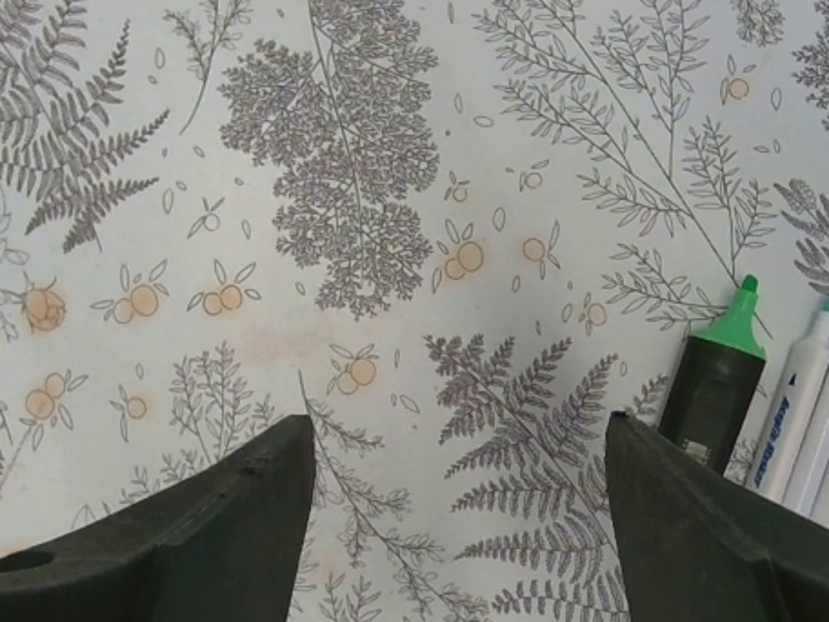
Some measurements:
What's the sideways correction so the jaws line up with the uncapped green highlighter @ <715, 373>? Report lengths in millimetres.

right by 86 mm

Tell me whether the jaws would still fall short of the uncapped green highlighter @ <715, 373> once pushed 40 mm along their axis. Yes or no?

yes

